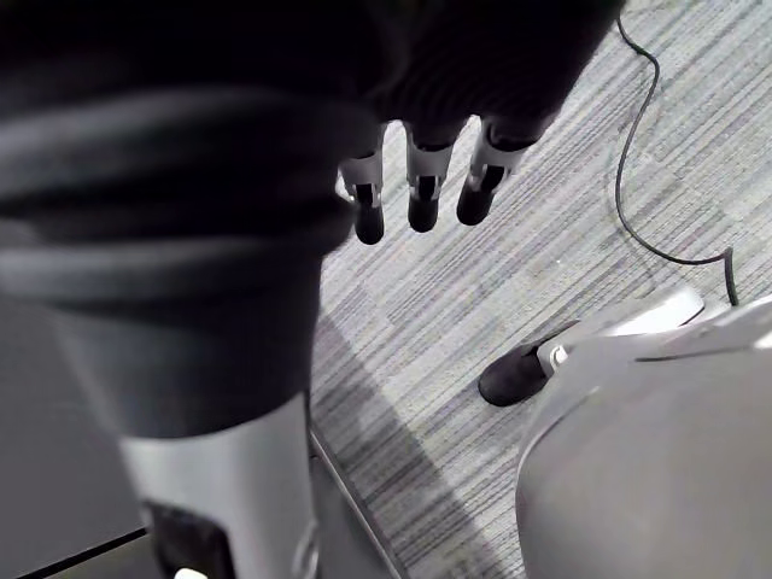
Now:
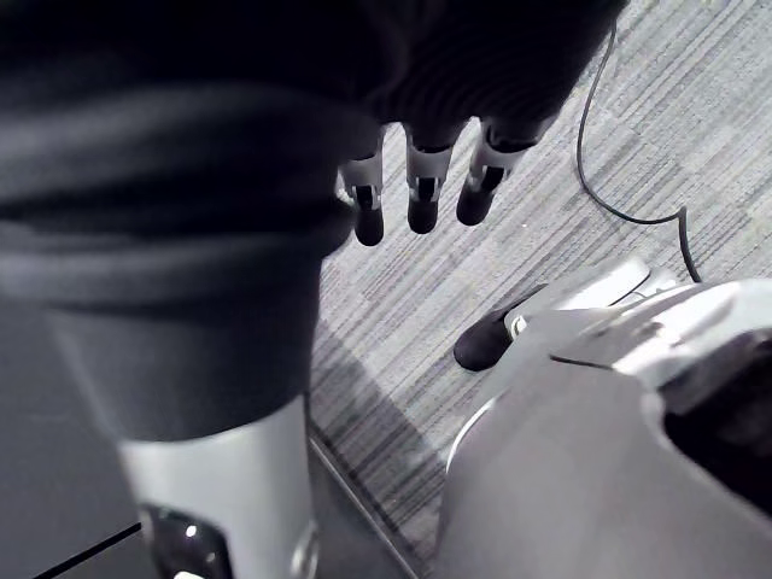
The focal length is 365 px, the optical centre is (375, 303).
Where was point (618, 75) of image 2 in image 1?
[660, 121]
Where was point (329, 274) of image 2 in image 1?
[357, 294]
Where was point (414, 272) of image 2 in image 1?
[442, 299]
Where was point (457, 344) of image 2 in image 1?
[482, 376]
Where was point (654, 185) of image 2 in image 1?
[696, 229]
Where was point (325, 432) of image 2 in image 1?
[339, 455]
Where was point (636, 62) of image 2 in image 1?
[679, 109]
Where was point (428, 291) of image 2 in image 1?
[455, 320]
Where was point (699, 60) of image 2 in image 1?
[744, 111]
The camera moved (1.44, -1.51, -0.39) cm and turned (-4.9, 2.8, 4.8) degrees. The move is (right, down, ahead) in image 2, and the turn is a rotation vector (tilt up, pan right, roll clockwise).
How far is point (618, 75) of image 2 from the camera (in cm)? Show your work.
In image 1: (660, 121)
Lens distortion: small
Without the rotation = (660, 121) rotated by (4.9, -2.8, -4.8) degrees = (628, 64)
Disparity in y = 64 - 75 = -11 px
Pixels from centre = 64 - 303 = -239 px
Depth = (focal length * move down - pixels from centre * move ahead) / disparity = (365 * (-1.51) - (-239) * (-0.39)) / (-11) = (-551.15 - 93.21) / (-11) = -644.36 / (-11) = 58.6 cm
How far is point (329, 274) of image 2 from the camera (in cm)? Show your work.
In image 1: (357, 294)
Lens distortion: small
Without the rotation = (357, 294) rotated by (4.9, -2.8, -4.8) degrees = (337, 265)
Disparity in y = 265 - 274 = -9 px, too small to triangulate
Depth: about 72.9 cm
